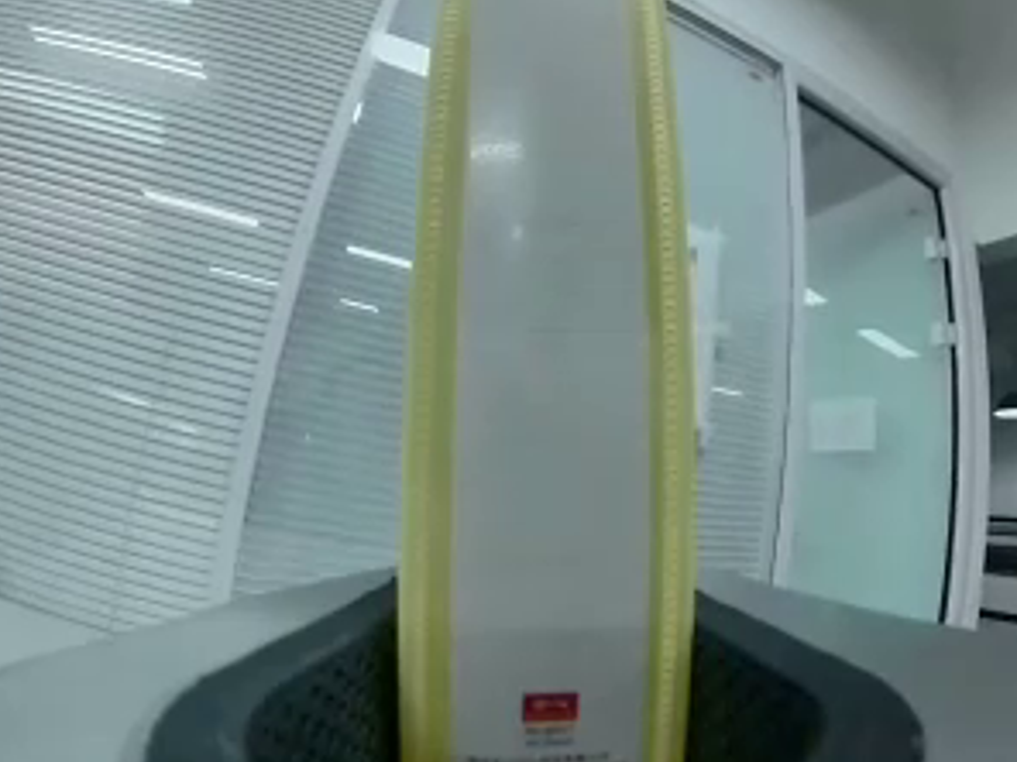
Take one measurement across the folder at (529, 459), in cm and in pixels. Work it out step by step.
Physical span ≈ 3.9 cm
Edges: (407, 459), (695, 459)
Span in pixels = 695 − 407 = 288 px
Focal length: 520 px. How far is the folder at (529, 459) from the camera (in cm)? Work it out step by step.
Distance = focal length × physical span ÷ span in pixels = 520 × 3.9 ÷ 288 = 7.0 cm
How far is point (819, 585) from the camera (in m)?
1.181
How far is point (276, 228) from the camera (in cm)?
82.2
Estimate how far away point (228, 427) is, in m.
0.739
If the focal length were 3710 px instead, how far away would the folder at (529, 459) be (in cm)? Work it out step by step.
Distance = focal length × physical span ÷ span in pixels = 3710 × 3.9 ÷ 288 = 50.2 cm
